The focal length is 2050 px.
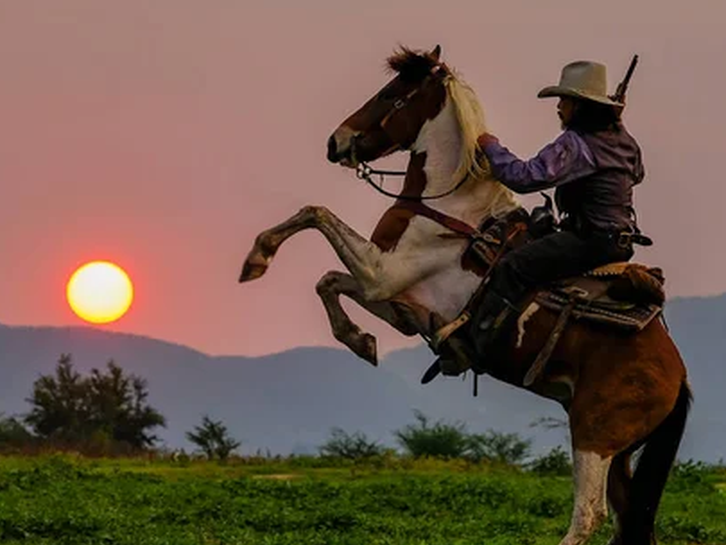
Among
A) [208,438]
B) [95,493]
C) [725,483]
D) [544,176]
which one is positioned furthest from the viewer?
[208,438]

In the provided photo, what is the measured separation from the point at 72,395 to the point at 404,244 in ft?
129

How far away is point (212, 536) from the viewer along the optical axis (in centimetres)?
1927

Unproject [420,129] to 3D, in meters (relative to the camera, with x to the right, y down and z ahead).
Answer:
(0.44, -1.10, 15.96)

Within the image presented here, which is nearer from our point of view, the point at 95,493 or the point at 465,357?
the point at 465,357

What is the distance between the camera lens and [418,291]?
607 inches

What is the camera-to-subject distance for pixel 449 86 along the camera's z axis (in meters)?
15.9

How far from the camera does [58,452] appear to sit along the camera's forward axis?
33.8 m

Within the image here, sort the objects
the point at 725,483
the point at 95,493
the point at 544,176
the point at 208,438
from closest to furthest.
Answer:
the point at 544,176 → the point at 95,493 → the point at 725,483 → the point at 208,438

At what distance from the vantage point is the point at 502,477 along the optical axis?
94.1 ft

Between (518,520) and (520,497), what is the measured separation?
7.64 feet

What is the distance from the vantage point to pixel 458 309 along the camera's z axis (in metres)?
15.3

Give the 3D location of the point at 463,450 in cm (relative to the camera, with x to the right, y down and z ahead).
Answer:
(205, 365, 4210)

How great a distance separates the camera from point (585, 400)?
14810 millimetres

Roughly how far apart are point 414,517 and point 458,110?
7.29 m

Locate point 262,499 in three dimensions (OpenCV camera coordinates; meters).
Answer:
(-1.10, 2.49, 22.56)

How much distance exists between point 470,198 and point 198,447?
91.5 feet

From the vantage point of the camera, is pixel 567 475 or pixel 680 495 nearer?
pixel 680 495

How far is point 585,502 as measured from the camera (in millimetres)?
14556

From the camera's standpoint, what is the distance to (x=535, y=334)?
14895 mm

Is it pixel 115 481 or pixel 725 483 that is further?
pixel 725 483

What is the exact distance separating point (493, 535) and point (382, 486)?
4666 mm

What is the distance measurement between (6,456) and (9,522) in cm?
1430
